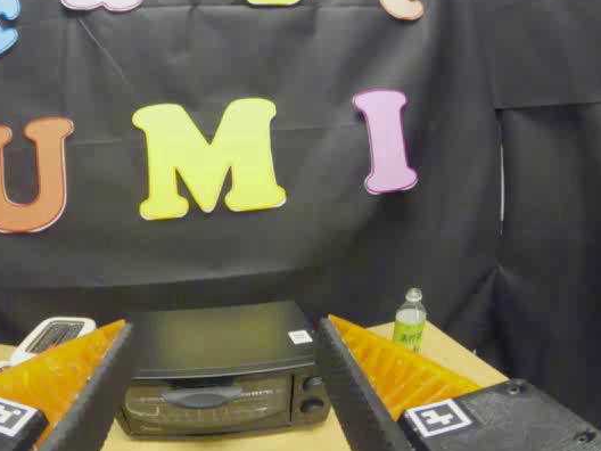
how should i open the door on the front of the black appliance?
pull it by the handle

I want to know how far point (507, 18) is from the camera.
0.854m

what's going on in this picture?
a gripper with two orange-lined fingers faces a black toaster oven on a table, with a bottle beside it and colourful letters on a black backdrop behind.

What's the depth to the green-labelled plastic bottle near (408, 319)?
0.652m

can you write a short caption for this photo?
a robot-style gripper in front of a toaster oven and a wall of bright letters.

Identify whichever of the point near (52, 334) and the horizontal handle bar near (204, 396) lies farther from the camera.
The point near (52, 334)

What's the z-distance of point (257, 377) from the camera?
0.462m

